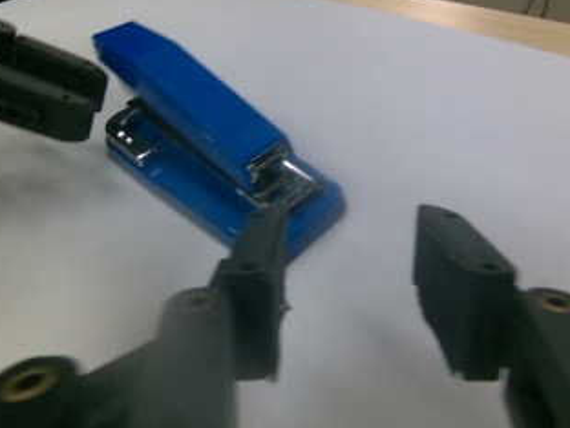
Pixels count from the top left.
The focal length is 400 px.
Next: the spot at pixel x=83, y=203 or the spot at pixel x=285, y=189, which is closer to the camera?
A. the spot at pixel x=285, y=189
B. the spot at pixel x=83, y=203
A
If I'm looking through this camera, how far away is the spot at pixel x=282, y=41?
A. 29 centimetres
B. 17 centimetres
A
Could you tell me how far apart the spot at pixel x=318, y=278 and the spot at pixel x=285, y=189 really are?
A. 4 centimetres
B. 2 centimetres
A
Depth of the spot at pixel x=344, y=92 from the viewer?
A. 49 centimetres
B. 23 centimetres
B
Can you tell how far the spot at pixel x=338, y=17 is from the camera?
A. 31 centimetres
B. 8 centimetres
C. 62 centimetres
D. 15 centimetres
A
How far into the scene is the spot at pixel x=318, y=278, counting from the camera?
A. 15 centimetres
B. 30 centimetres
A
